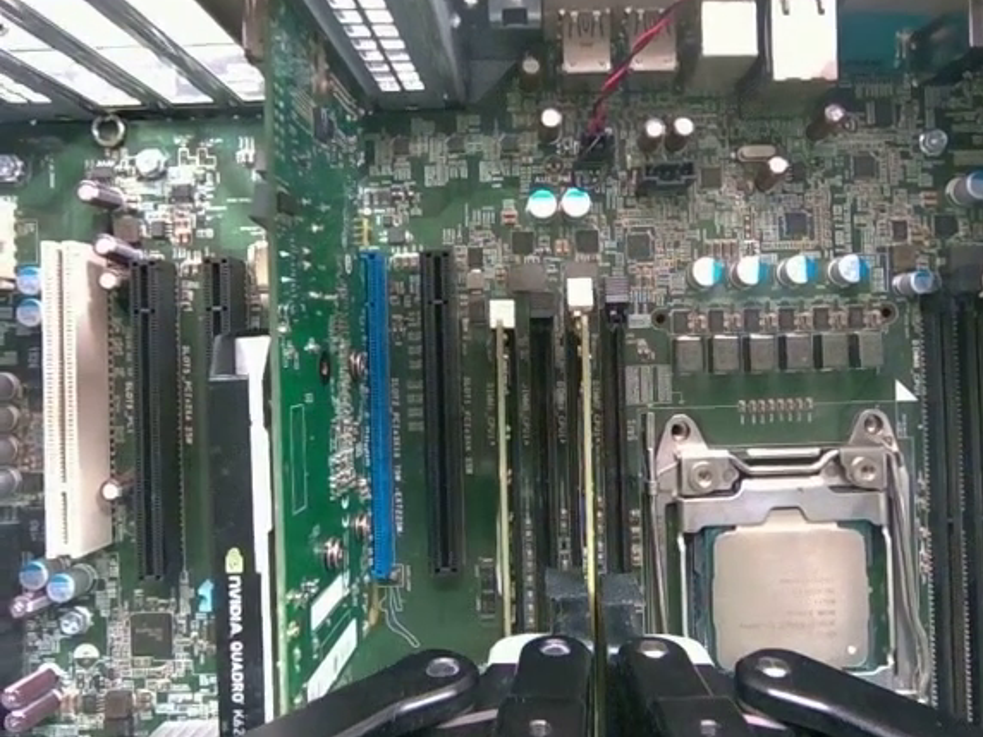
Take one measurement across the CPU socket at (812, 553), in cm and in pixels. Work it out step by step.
Physical span: about 7.7 cm
Opposite edges: (651, 558), (917, 551)
Span in the image = sqrt((917 - 651)^2 + (558 - 551)^2) = 266 px
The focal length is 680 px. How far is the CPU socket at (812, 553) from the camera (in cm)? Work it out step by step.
Distance = focal length * physical span / span in the image = 680 * 7.7 / 266 = 19.7 cm
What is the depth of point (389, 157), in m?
0.198
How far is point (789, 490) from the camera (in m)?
0.191
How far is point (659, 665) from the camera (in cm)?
10.7
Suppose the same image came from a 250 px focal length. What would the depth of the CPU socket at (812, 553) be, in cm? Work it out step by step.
Distance = focal length * physical span / span in the image = 250 * 7.7 / 266 = 7.2 cm
